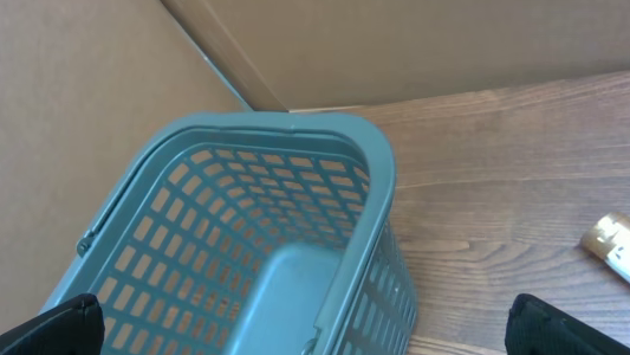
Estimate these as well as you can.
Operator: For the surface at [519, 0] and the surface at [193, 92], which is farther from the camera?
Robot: The surface at [193, 92].
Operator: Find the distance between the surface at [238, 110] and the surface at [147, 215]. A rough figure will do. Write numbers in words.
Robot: Fifty-two centimetres.
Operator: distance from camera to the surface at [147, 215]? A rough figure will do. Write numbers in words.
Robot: Forty-two centimetres.
